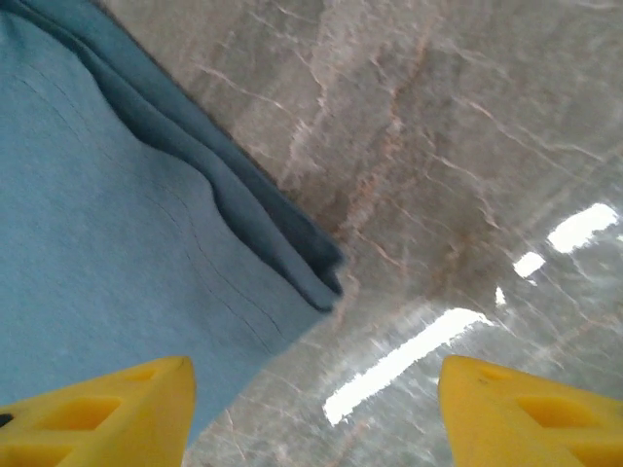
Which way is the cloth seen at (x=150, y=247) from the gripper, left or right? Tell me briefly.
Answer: The cloth seen at (x=150, y=247) lies to the gripper's left.
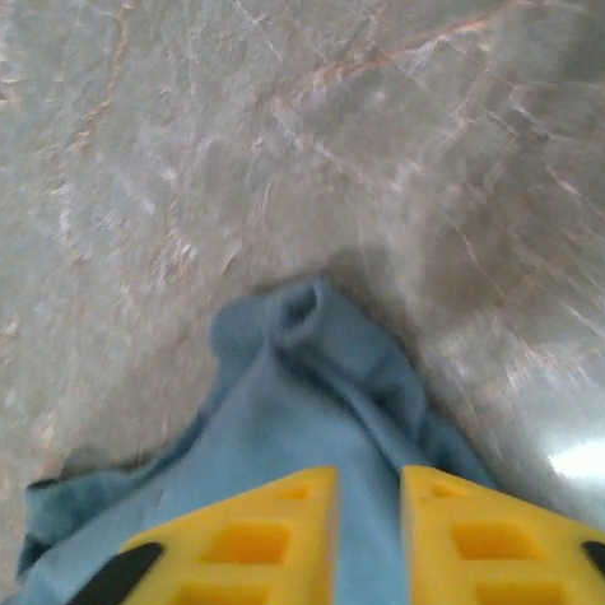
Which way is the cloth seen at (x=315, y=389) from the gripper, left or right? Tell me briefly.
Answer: The cloth seen at (x=315, y=389) lies to the gripper's left.
